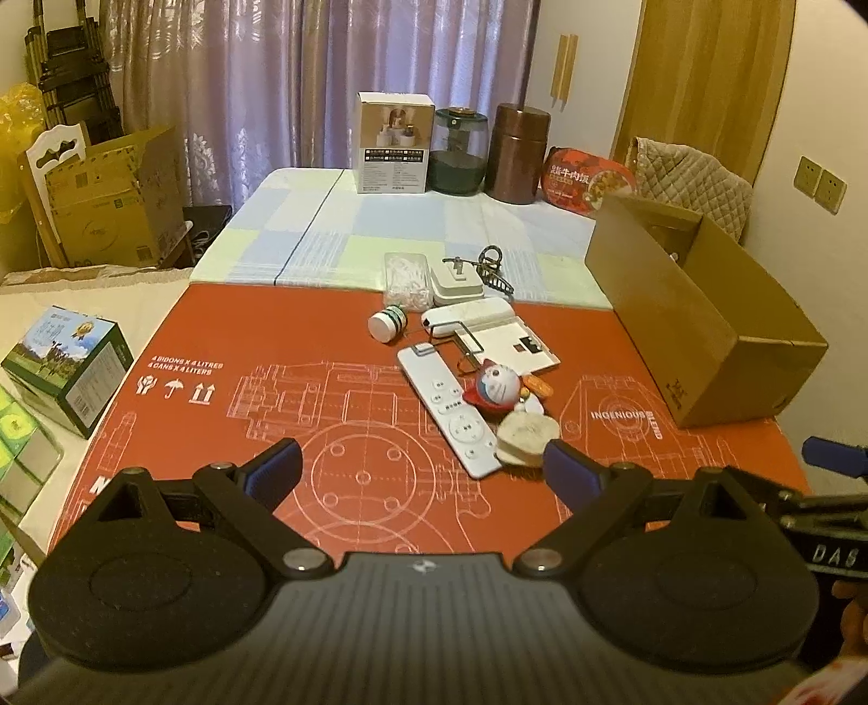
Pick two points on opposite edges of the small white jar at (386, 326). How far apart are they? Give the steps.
Actual span ≈ 4.3 cm
Opposite edges: (370, 335), (406, 315)
Span in pixels = √((406 − 370)² + (335 − 315)²) = 41 px
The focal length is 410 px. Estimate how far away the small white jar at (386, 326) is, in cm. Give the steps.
Depth = focal length × actual span ÷ span in pixels = 410 × 4.3 ÷ 41 = 43.0 cm
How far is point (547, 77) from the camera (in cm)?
109.6
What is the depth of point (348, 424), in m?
0.348
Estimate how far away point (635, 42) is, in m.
0.604
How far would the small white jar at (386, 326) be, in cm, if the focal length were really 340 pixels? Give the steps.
Depth = focal length × actual span ÷ span in pixels = 340 × 4.3 ÷ 41 = 35.7 cm
